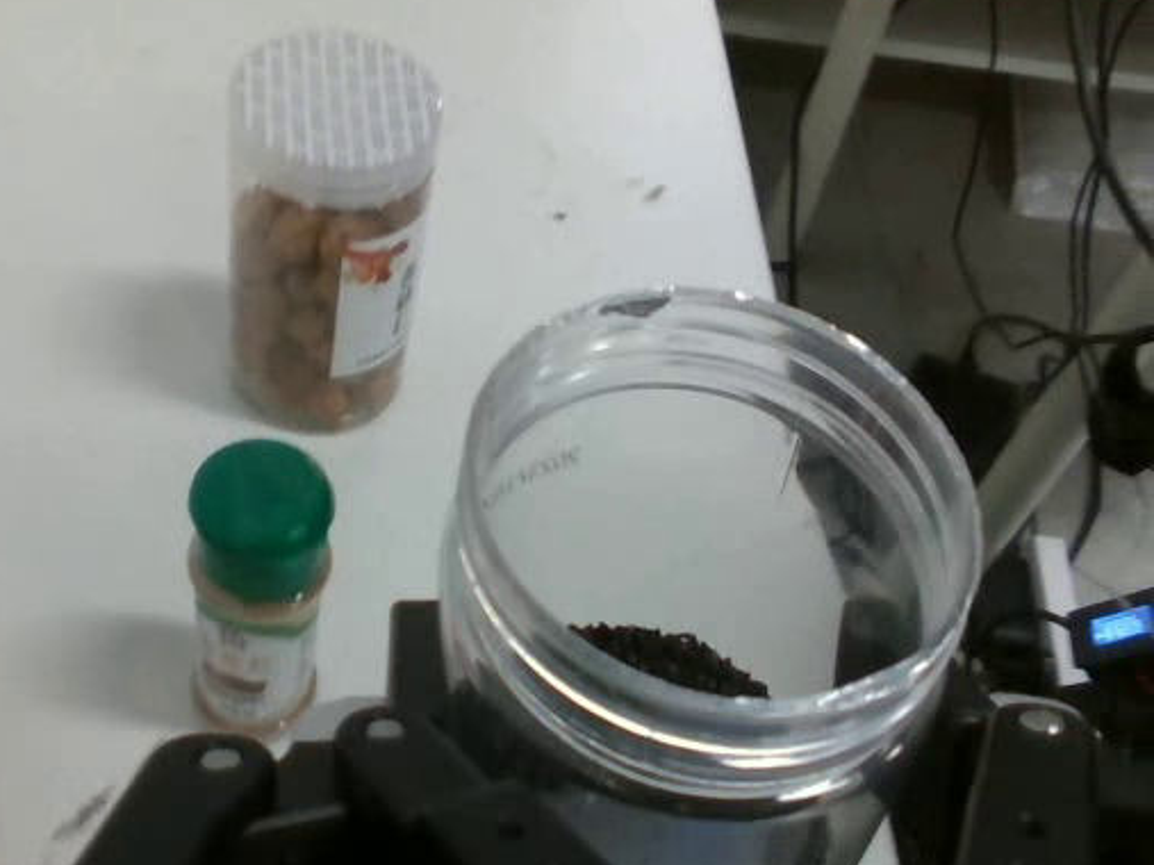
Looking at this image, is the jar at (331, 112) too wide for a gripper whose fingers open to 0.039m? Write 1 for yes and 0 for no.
1
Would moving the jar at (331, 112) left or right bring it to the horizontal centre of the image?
right
